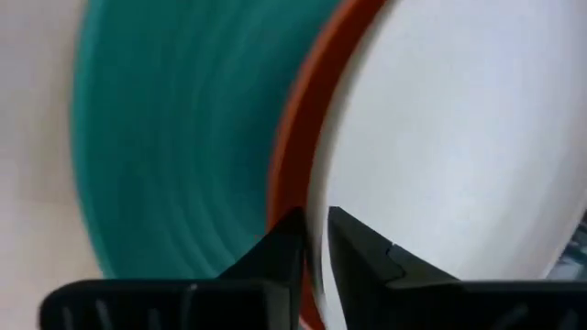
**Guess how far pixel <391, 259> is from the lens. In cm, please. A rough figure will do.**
about 7 centimetres

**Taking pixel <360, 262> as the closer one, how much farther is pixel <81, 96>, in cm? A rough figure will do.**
about 3 centimetres

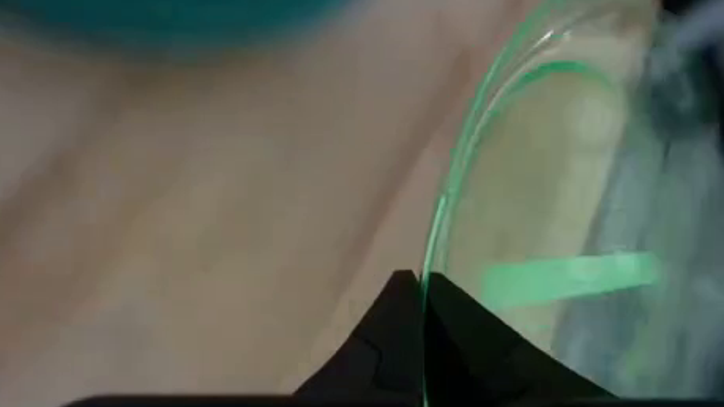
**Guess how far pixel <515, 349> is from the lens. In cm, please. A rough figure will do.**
about 7 centimetres

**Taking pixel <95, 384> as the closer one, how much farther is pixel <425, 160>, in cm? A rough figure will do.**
about 11 centimetres

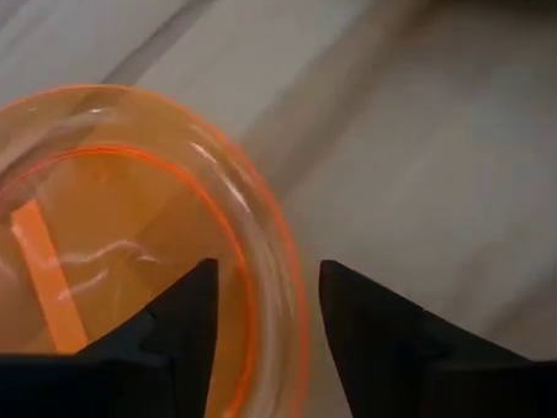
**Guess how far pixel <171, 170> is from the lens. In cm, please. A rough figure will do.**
about 12 centimetres

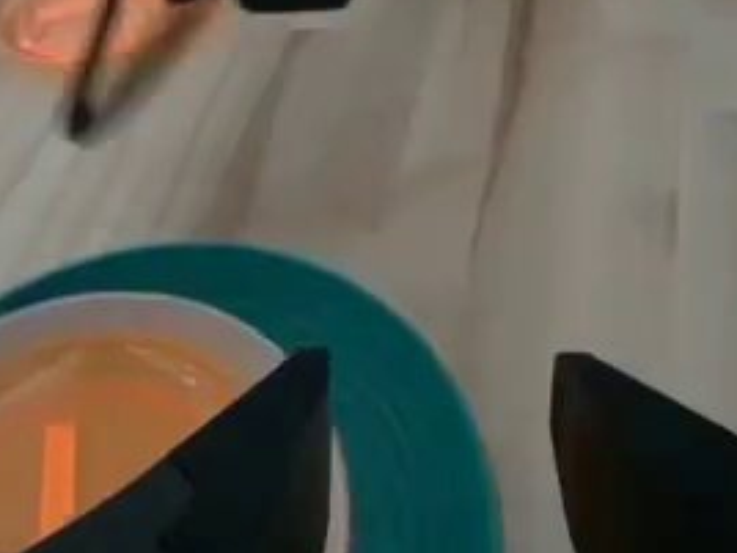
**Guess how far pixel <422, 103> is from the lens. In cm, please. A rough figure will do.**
about 49 centimetres

